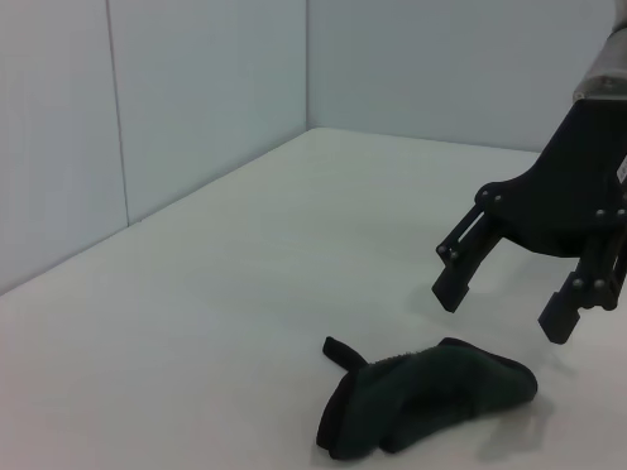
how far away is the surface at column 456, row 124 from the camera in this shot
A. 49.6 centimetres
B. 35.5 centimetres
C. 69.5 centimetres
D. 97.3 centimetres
D.

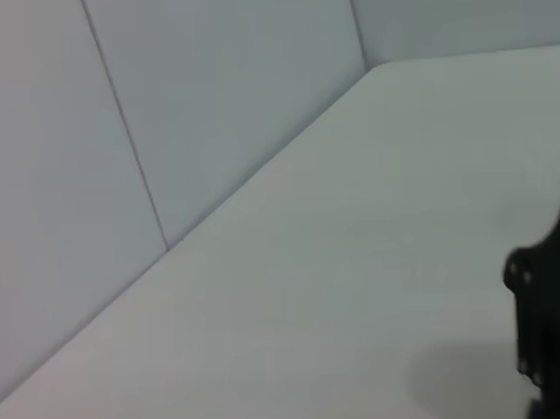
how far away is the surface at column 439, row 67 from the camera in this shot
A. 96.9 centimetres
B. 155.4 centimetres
A.

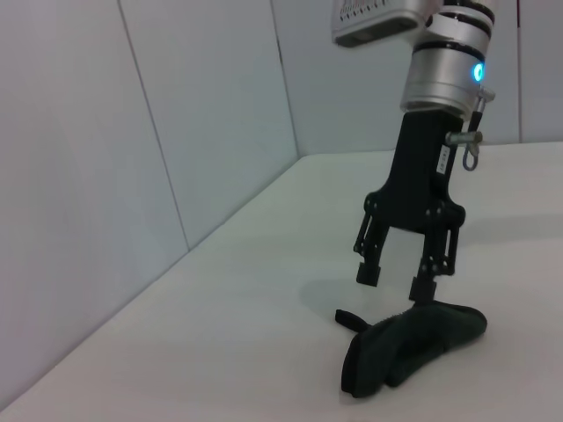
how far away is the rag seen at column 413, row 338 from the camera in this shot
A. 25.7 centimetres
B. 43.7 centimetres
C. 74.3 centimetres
B.

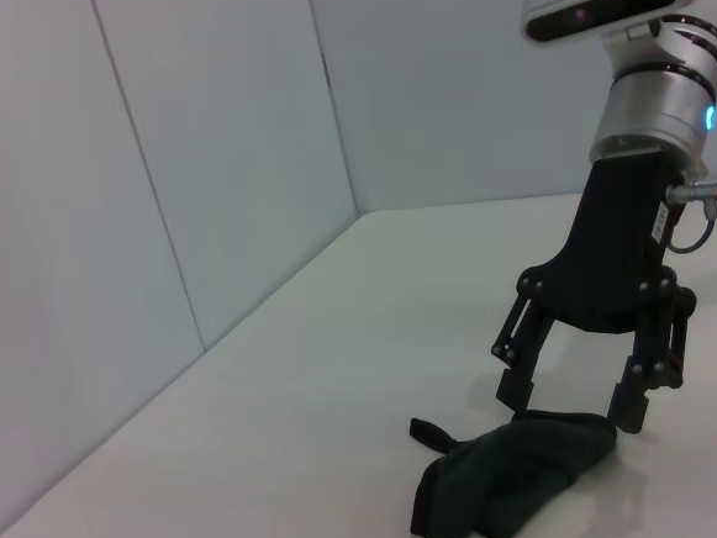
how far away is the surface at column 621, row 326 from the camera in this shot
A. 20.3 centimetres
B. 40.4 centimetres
B.

